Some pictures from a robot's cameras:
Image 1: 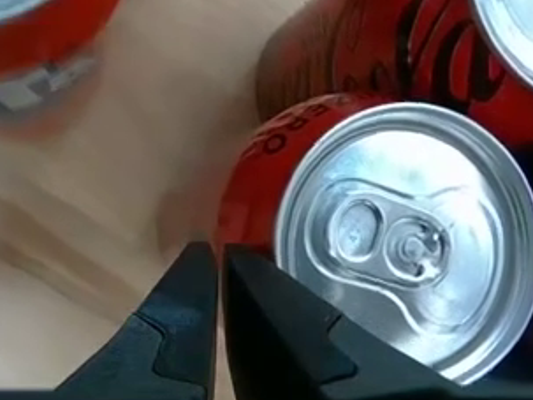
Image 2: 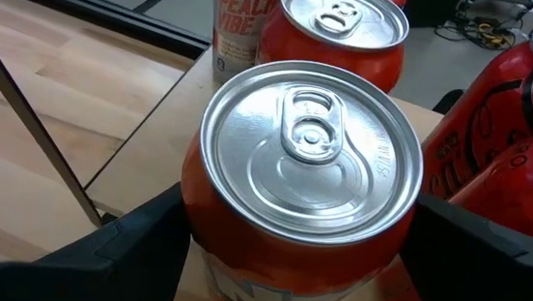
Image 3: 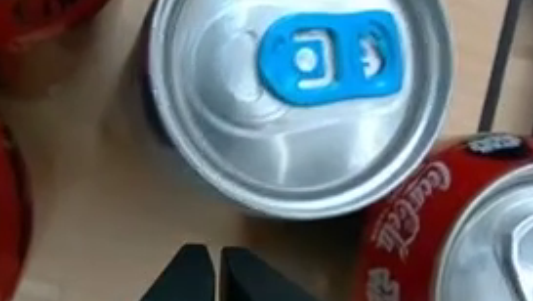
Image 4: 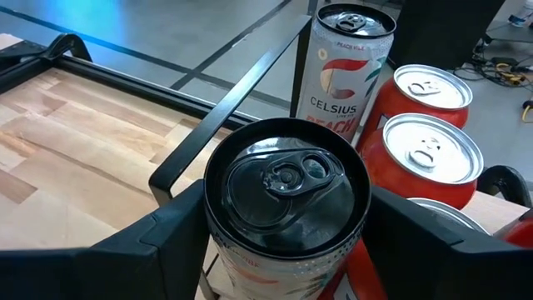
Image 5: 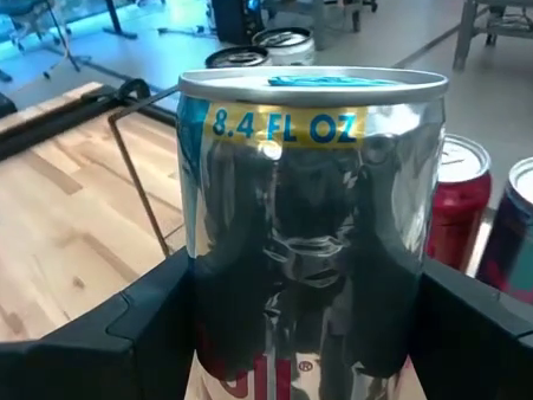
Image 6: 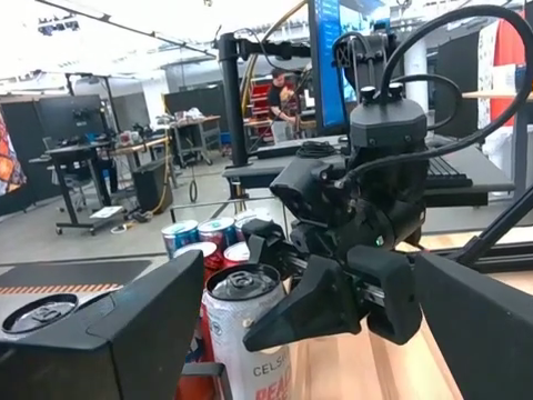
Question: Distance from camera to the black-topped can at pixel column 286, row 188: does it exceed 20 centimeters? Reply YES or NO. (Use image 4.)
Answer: NO

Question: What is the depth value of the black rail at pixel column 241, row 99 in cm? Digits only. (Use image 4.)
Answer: 15.5

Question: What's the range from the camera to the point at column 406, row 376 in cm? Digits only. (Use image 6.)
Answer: 42.0

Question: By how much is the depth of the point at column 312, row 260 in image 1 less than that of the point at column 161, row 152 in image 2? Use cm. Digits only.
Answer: 11.5

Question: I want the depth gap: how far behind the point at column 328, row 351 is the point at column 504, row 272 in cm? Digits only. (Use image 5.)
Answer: 13.4

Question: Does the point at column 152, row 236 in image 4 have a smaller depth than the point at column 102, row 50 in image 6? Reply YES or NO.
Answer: YES

